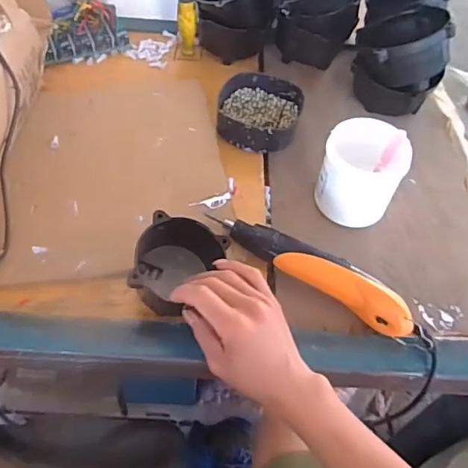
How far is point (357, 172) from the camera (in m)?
0.565
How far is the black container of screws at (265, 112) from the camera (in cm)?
71.4
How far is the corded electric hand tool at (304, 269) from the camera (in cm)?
55.6
